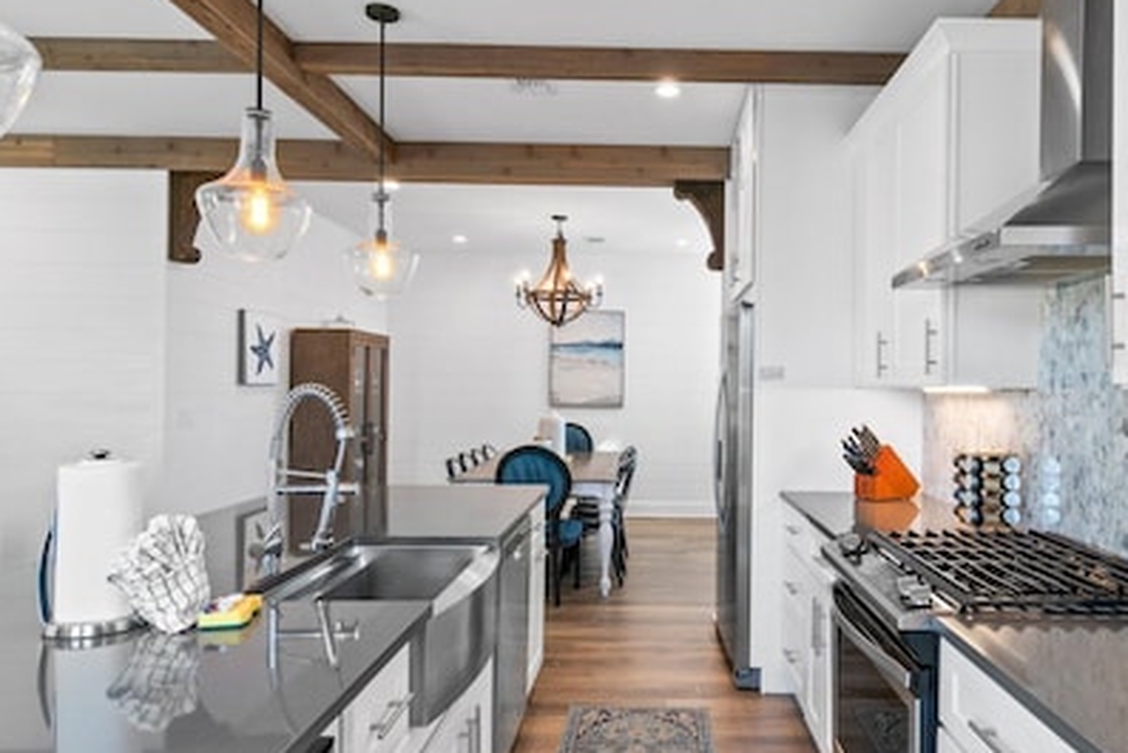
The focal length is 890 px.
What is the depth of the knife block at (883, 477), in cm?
355.1
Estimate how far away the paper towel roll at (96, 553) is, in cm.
149.9
